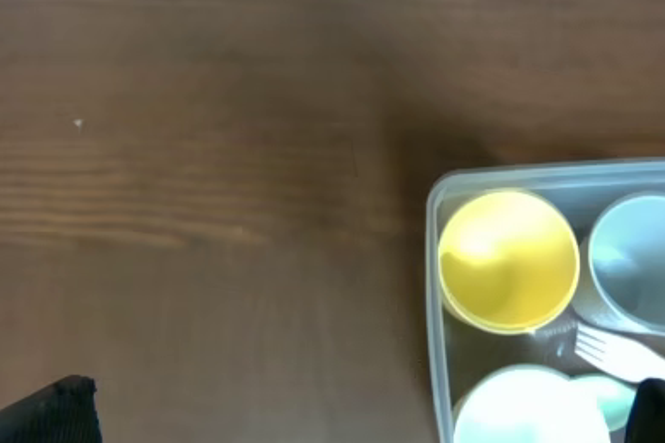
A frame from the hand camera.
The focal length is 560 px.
Determine the left-right offset of the yellow cup at <508, 247> from the fingertips. right 0.097 meters
From the fingertips, how far forward (along the gripper axis) is the yellow cup at <508, 247>? about 0.236 meters
